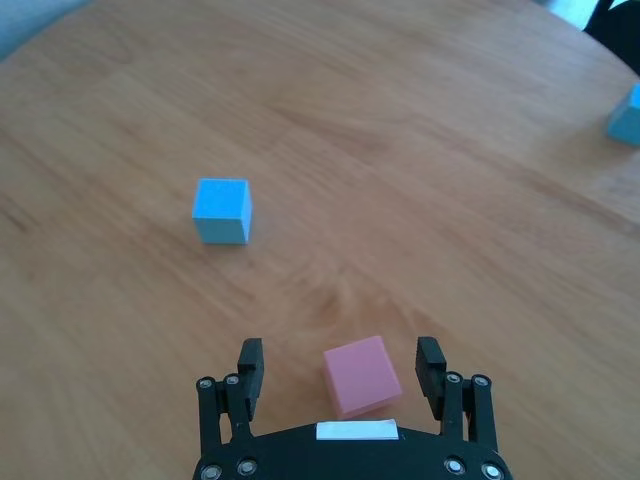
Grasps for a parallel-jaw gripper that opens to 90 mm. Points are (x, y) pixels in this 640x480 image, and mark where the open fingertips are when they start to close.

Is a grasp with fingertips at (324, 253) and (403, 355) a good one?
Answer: No

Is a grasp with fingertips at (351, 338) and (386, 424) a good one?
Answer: Yes

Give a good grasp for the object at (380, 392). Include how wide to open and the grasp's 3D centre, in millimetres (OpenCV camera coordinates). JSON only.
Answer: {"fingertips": [[308, 398], [403, 367]], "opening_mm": 53, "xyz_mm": [22, 74, 208]}

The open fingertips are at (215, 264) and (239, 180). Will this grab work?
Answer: Yes

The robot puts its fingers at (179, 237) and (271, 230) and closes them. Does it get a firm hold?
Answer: Yes

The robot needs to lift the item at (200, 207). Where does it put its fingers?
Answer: [[186, 219], [266, 220]]

